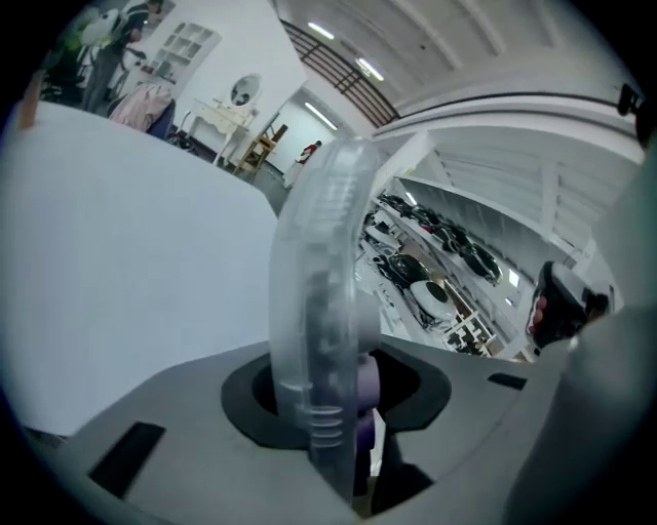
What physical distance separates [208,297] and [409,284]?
1117 mm

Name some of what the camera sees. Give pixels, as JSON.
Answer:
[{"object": "white table", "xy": [123, 255]}]

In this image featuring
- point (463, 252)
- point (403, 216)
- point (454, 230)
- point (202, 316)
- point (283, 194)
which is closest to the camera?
point (202, 316)

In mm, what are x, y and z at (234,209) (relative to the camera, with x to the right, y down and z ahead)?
(-241, -130, 344)

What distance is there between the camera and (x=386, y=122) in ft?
10.75

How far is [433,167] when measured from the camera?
2.22m

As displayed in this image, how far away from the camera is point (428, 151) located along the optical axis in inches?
66.12

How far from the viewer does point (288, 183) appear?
3.80 metres

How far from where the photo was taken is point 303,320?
0.10 m

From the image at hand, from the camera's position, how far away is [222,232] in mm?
266

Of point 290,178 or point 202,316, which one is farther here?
point 290,178

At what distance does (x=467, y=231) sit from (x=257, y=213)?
5.807 feet

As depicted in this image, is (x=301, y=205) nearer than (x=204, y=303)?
Yes

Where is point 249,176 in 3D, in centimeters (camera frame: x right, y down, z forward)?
(-157.1, -165.6, 262.4)

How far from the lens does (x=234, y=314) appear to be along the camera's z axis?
0.18 metres

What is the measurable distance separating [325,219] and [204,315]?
0.18m

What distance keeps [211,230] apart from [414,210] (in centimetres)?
146.5

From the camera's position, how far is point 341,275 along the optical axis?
9.5cm
